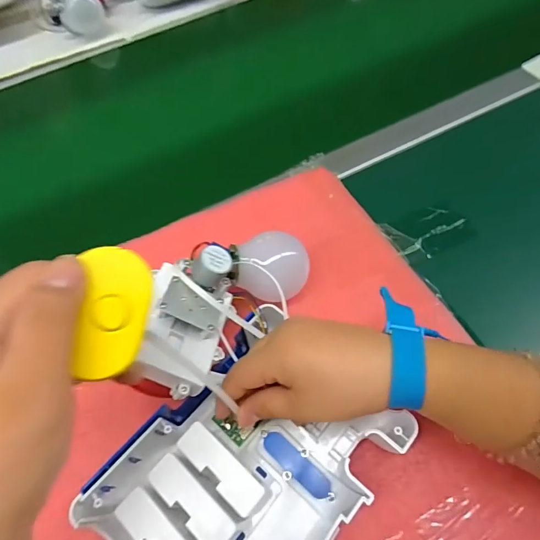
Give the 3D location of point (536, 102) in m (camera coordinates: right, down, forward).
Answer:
(0.310, -0.195, 0.460)

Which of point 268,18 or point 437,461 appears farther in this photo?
point 268,18

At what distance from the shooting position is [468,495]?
0.27 m

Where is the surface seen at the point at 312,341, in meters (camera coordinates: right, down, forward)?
(0.025, 0.043, 0.236)

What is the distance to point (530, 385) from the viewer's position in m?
0.23

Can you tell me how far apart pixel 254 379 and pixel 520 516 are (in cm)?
19.2

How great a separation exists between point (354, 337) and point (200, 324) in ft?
0.34

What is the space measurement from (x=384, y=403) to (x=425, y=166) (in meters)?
0.38

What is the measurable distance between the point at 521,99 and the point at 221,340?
1.471 feet

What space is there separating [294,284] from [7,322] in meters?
0.23

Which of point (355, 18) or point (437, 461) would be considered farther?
point (355, 18)

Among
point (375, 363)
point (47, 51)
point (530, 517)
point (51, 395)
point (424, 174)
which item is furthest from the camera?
point (47, 51)

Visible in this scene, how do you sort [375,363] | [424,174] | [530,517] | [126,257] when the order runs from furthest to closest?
[424,174] > [530,517] > [375,363] > [126,257]

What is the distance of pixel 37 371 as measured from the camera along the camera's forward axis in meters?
0.14

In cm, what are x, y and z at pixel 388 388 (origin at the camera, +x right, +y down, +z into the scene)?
(6.8, 6.8, 22.5)

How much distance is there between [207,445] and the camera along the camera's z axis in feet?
0.79

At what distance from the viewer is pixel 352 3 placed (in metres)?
0.75

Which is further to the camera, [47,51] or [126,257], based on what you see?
[47,51]

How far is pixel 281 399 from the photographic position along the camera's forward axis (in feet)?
0.81

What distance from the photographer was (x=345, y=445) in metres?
0.28

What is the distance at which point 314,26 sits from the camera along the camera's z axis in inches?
27.73

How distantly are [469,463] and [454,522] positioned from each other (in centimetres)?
3.8

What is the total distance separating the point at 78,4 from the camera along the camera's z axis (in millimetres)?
635
